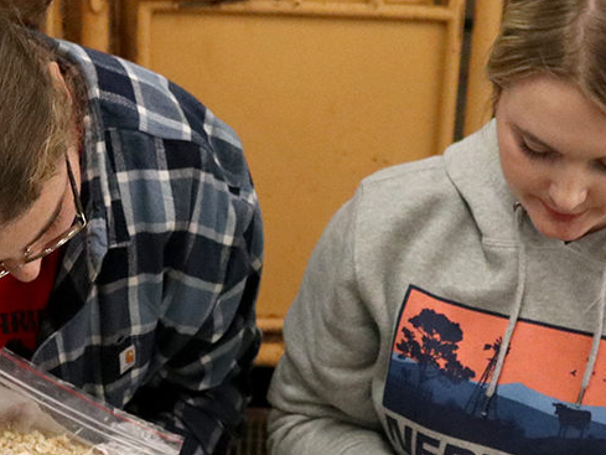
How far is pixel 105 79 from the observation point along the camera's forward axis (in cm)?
130

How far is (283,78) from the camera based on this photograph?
2.93 metres

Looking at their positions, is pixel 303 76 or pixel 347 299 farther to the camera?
pixel 303 76

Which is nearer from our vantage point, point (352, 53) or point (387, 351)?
point (387, 351)

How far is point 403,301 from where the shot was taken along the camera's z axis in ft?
4.36

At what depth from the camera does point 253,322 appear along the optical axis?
4.88 ft

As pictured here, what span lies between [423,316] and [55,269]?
0.38m

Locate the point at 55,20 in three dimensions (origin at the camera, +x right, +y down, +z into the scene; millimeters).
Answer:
(-563, -469, 2895)

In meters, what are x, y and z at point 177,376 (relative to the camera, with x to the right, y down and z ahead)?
(-0.14, 0.17, 1.45)

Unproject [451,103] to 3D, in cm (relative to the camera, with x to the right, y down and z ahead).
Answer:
(33, -28, 294)

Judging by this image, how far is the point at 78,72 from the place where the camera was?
50.1 inches

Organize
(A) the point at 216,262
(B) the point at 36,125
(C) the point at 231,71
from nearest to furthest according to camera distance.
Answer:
(B) the point at 36,125 → (A) the point at 216,262 → (C) the point at 231,71

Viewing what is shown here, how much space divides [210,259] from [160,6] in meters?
1.61

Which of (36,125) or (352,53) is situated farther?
(352,53)

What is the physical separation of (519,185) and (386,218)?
0.16m

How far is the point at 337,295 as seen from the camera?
136 cm

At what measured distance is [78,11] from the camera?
9.74 ft

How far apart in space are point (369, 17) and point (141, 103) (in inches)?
65.3

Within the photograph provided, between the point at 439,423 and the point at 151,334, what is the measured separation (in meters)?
0.32

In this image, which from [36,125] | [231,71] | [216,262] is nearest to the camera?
[36,125]

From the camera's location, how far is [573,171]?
1198 millimetres

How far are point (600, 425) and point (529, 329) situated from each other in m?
0.12

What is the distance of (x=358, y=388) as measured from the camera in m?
1.40
